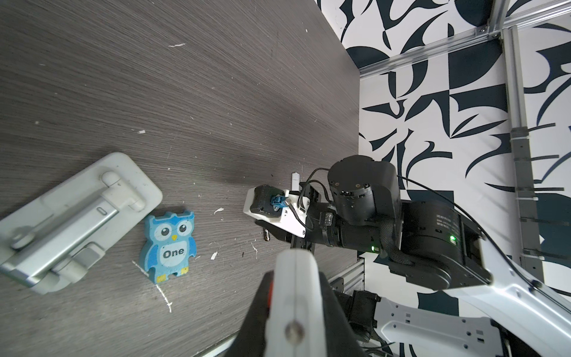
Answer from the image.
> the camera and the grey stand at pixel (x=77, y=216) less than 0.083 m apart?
Nope
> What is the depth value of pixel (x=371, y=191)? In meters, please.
0.197 m
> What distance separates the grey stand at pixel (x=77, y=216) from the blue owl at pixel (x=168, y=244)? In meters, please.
0.082 m
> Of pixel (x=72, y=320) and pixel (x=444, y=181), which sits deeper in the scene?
Pixel (x=444, y=181)
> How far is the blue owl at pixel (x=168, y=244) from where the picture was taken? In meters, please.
0.227 m
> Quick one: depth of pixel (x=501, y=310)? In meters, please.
0.218 m
